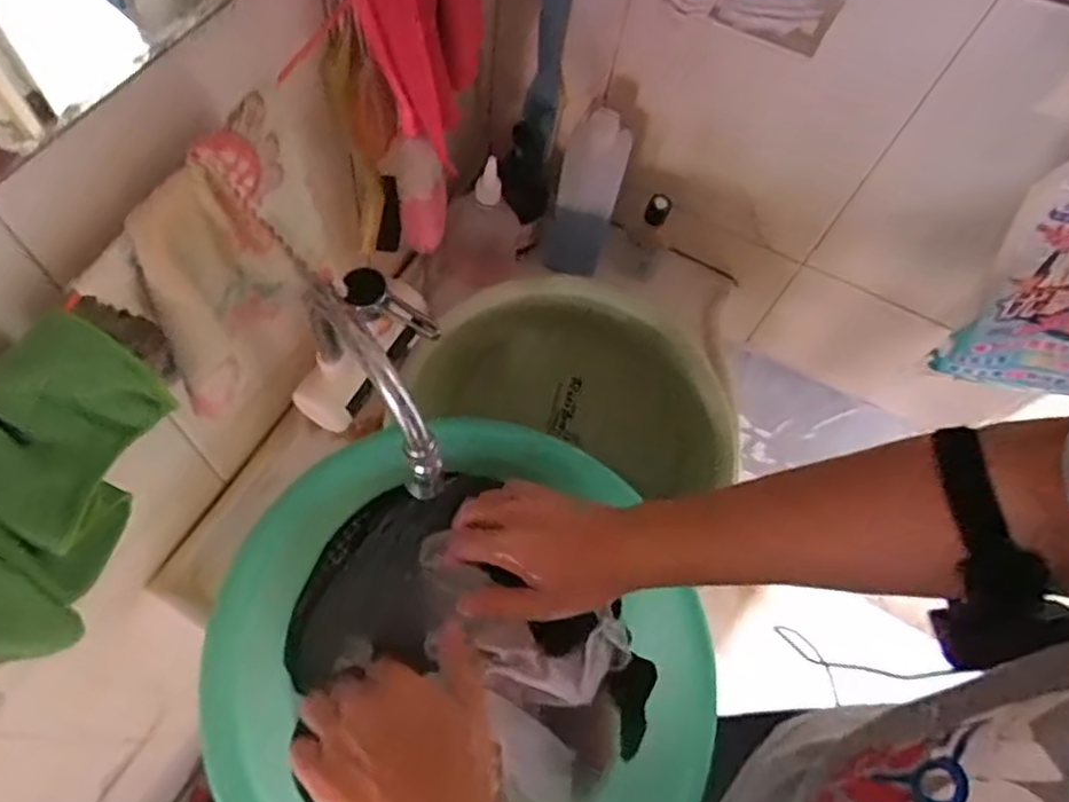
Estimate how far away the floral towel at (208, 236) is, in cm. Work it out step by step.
Edge pixels: (138, 307), (336, 149)
Actual span ≈ 15.4 cm
Span in the image = sqrt((336 - 138)^2 + (307 - 149)^2) = 253 px
Focal length ≈ 680 px
Distance = focal length * actual span / span in the image = 680 * 15.4 / 253 = 41.4 cm
